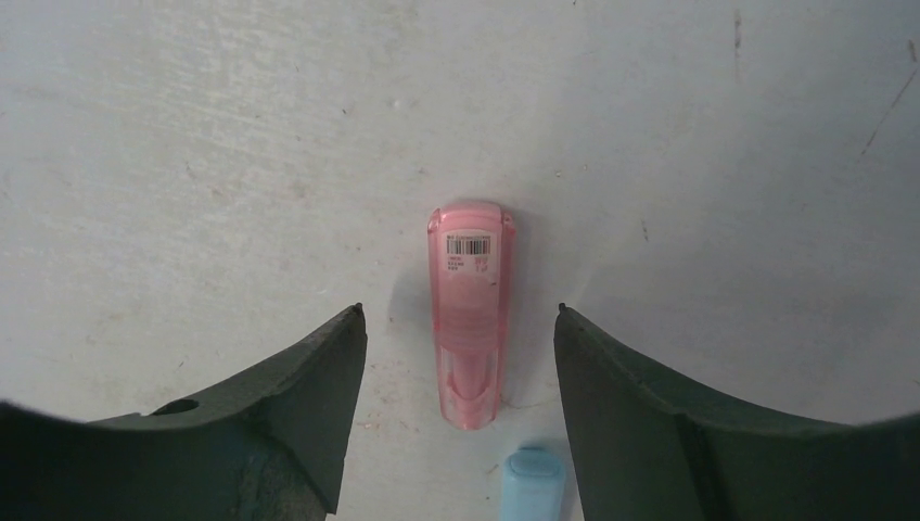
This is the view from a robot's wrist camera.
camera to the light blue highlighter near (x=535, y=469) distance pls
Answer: About 17.3 cm
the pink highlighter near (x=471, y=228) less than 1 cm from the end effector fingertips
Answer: No
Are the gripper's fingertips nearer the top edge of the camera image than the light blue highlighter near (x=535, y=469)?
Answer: Yes
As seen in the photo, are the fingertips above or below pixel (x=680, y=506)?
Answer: Above
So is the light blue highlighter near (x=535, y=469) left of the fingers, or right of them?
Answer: Right
